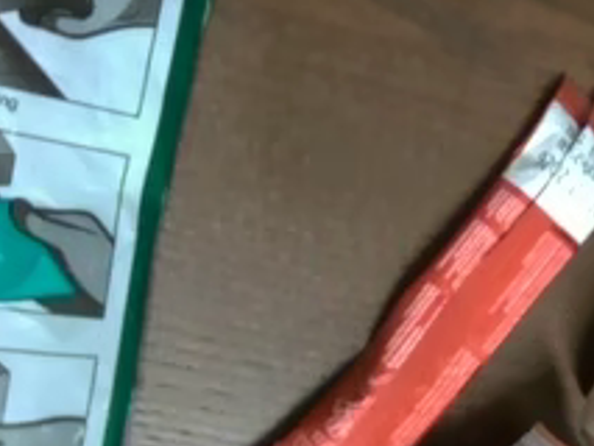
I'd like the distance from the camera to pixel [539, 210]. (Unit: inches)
9.0in
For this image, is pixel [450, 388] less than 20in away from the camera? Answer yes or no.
yes
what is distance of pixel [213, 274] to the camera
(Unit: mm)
237mm
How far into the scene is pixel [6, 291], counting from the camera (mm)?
217mm
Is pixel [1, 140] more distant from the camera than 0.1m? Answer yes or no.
yes
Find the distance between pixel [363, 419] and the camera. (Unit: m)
0.228m
